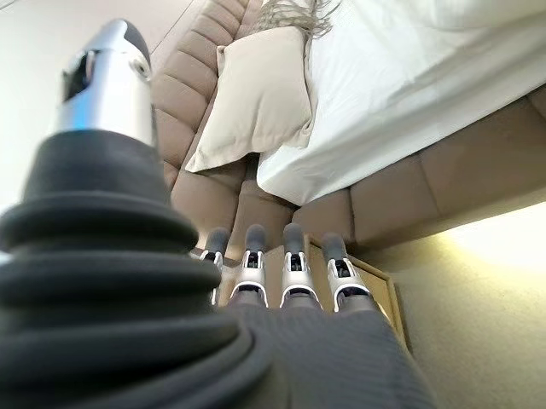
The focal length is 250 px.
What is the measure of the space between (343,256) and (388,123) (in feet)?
1.76

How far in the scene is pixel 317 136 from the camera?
0.67 metres

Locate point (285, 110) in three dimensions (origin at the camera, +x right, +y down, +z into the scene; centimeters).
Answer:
(10.1, -28.9, 74.0)

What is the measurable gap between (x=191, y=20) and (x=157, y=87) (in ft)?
1.71

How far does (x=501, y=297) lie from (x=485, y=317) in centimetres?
5.4

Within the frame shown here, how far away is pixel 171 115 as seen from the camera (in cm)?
87.6

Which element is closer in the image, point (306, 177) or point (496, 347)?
point (496, 347)

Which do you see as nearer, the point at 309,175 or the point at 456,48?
the point at 456,48

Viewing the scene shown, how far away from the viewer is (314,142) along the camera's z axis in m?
0.68

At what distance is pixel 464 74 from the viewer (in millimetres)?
464

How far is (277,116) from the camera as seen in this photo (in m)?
0.75

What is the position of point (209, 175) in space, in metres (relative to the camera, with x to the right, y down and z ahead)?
(-0.137, -0.108, 0.836)

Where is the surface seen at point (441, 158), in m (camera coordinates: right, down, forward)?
(0.412, -0.108, 0.545)

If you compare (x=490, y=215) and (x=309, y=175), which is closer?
(x=490, y=215)

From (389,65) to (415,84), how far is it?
82 millimetres

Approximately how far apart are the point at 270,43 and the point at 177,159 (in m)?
0.55

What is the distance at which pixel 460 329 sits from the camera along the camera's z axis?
567 millimetres

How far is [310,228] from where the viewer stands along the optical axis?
2.628 feet

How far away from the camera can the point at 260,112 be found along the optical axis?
0.77 meters

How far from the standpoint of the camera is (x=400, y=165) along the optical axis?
0.62m

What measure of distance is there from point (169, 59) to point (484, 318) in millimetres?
1249
